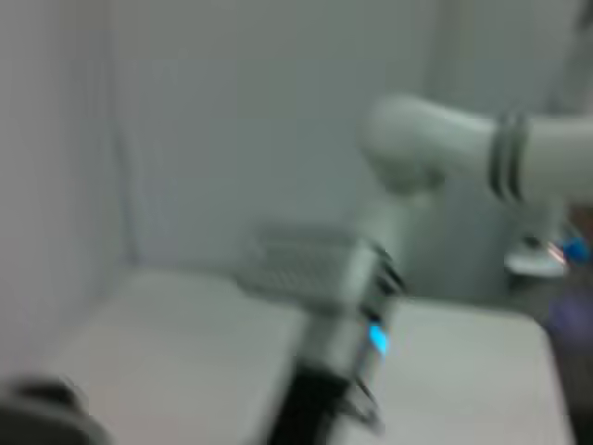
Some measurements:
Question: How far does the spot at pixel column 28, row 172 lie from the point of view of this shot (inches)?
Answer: 22.1 inches

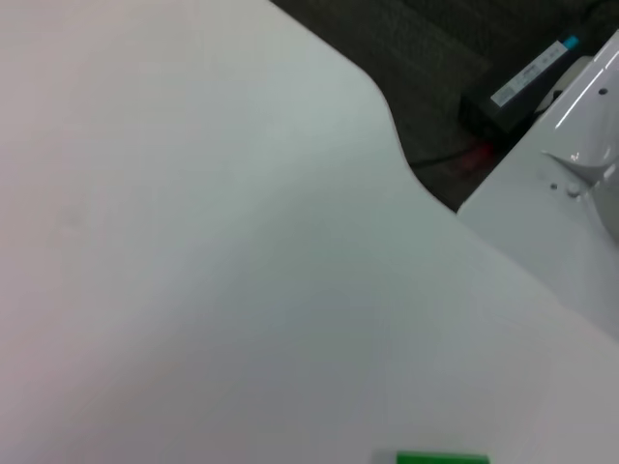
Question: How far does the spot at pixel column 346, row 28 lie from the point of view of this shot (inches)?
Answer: 47.7 inches

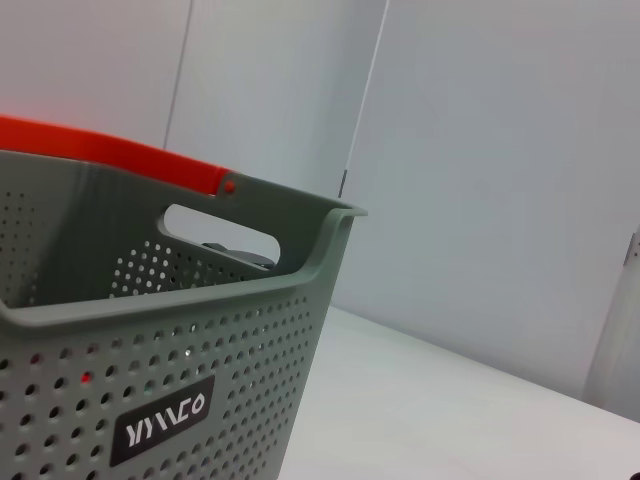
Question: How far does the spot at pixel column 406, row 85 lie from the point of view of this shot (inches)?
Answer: 33.7 inches

